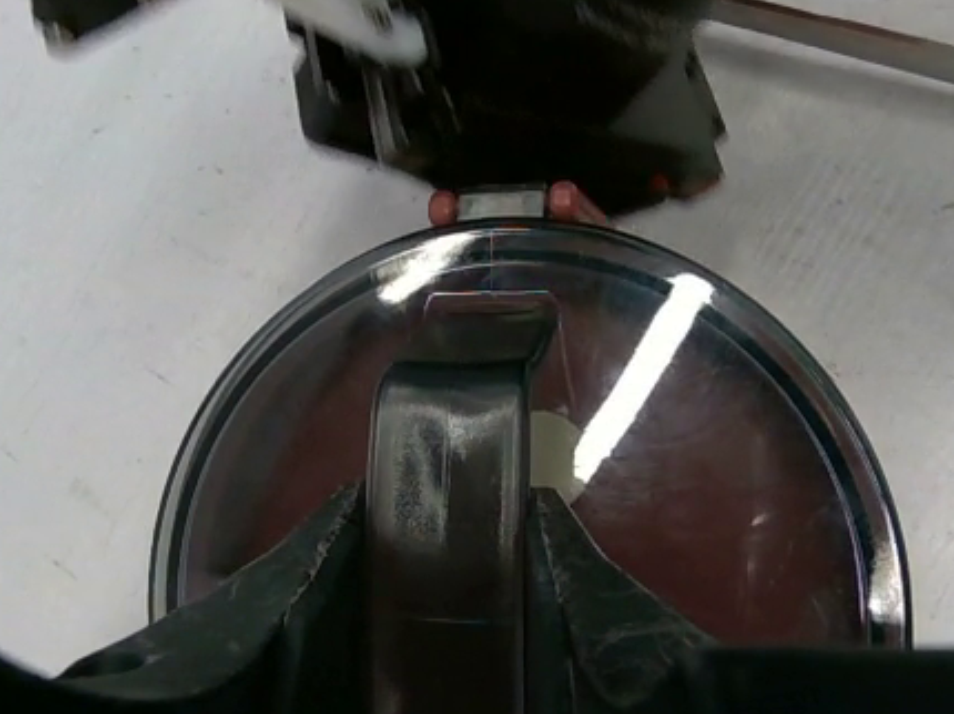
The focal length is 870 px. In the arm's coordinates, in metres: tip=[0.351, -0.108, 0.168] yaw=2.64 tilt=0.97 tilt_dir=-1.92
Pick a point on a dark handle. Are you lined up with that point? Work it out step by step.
Dark handle: pixel (447, 477)
Going straight down, the gripper lands at: (451, 507)
Error right in the picture ≈ 0.005 m
Error up in the picture ≈ 0.005 m
Picture right, in the arm's axes = (cos(yaw), sin(yaw)) = (cos(2.64), sin(2.64)) = (-0.877, 0.481)
Picture up, in the arm's axes = (-sin(yaw), cos(yaw)) = (-0.481, -0.877)
Move = error right × picture right + error up × picture up = 0.005 × (-0.877, 0.481) + 0.005 × (-0.481, -0.877) = (-0.007, -0.002) m
Goal = tip + move = (0.351, -0.108) + (-0.007, -0.002) = (0.344, -0.110) m
Length of the move = √((-0.007)² + (-0.002)²) = 0.007 m
Lined up (within 0.02 m)? 0.007 < 0.02, so yes
